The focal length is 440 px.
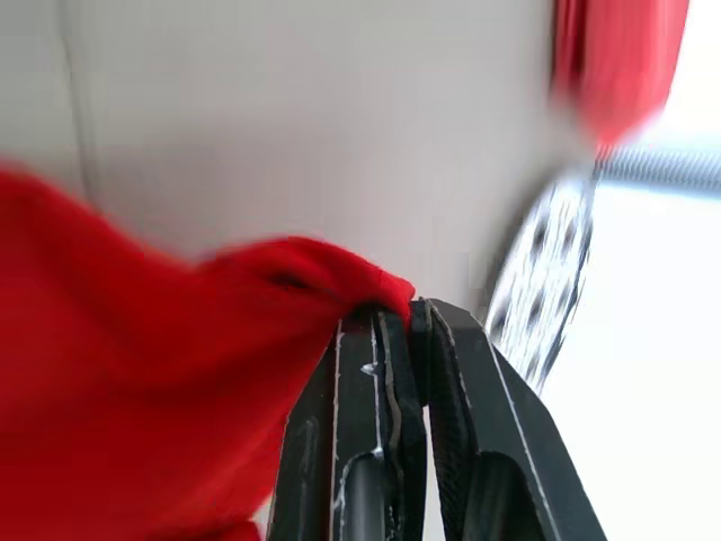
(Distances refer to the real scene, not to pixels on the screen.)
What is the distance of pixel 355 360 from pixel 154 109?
0.218 ft

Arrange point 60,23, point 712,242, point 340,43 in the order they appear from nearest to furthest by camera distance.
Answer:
point 60,23
point 340,43
point 712,242

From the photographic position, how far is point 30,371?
9.6 cm

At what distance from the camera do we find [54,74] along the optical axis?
2.98 inches

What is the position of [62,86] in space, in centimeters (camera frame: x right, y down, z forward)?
(-5.3, -3.2, 7.7)

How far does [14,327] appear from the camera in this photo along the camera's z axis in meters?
0.092

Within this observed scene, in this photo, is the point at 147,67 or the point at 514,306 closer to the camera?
the point at 147,67

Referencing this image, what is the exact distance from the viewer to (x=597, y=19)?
24.4cm

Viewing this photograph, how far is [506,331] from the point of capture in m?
0.292

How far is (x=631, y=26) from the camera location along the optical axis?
0.814 feet

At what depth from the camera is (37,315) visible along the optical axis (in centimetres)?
9.4

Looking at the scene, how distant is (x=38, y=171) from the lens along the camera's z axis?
79 mm

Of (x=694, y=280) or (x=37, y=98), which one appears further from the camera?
(x=694, y=280)

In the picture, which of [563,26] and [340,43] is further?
[563,26]

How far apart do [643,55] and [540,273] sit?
0.480ft

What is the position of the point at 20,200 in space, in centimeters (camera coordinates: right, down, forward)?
(-6.6, -1.3, 8.5)

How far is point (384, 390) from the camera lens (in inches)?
2.60

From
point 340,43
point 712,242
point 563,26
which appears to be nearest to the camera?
point 340,43

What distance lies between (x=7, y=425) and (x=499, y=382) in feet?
0.353

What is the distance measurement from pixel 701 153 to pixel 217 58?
572mm

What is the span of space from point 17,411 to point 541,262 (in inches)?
11.62

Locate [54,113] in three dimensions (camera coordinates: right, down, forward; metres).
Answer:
(-0.055, -0.028, 0.077)

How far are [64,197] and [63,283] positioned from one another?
0.061 ft
